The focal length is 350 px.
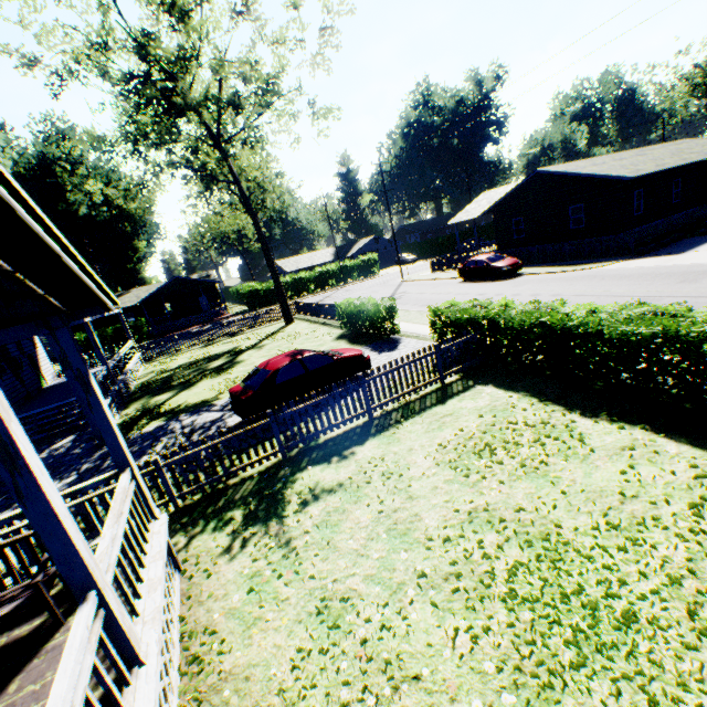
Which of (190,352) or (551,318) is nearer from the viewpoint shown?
(551,318)

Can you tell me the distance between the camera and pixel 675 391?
6855mm

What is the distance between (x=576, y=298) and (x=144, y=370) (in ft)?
85.7

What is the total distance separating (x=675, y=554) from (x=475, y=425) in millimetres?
3970

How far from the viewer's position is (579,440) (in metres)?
6.65

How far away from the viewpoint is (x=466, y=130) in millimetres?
71125

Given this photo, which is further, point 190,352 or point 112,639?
point 190,352

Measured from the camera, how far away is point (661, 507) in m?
4.94

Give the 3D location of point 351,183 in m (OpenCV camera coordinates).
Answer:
(-0.36, -37.06, 77.25)

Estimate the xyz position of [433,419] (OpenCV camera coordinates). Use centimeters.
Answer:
(198, 163, 874)

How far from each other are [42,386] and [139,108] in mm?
18142

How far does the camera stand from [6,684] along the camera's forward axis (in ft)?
12.1

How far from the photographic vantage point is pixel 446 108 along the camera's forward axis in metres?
72.9

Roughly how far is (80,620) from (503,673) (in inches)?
156

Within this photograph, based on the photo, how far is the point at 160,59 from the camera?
18.5 m

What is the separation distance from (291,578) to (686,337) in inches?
309

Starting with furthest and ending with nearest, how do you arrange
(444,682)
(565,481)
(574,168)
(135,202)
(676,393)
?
(135,202), (574,168), (676,393), (565,481), (444,682)

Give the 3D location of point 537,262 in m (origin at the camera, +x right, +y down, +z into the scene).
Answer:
(13.89, -6.88, 26.70)

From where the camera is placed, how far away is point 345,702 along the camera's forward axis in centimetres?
369

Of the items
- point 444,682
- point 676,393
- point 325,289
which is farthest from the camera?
point 325,289

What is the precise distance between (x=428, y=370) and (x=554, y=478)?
4803 millimetres

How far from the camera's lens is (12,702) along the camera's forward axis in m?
3.50

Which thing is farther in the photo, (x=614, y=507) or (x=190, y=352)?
(x=190, y=352)
